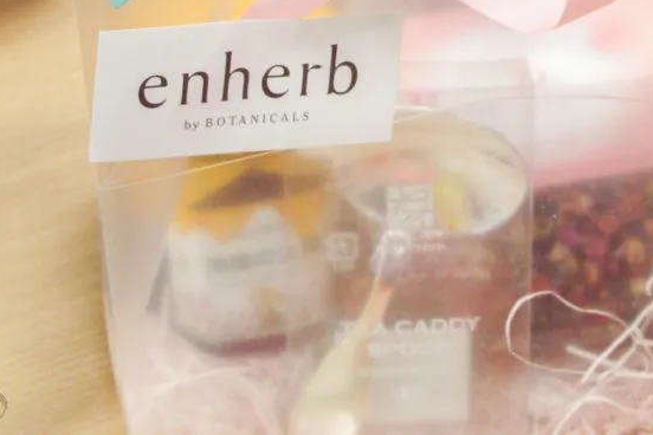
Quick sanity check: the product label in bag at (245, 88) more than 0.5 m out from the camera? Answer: no
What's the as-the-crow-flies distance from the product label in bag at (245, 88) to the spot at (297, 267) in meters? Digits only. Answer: 0.038
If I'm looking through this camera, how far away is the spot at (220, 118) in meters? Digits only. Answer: 0.332
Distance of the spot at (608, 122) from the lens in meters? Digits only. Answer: 0.356
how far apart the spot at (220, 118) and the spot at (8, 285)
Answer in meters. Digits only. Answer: 0.081
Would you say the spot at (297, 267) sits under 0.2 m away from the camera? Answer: no
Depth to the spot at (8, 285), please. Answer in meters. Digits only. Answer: 0.380
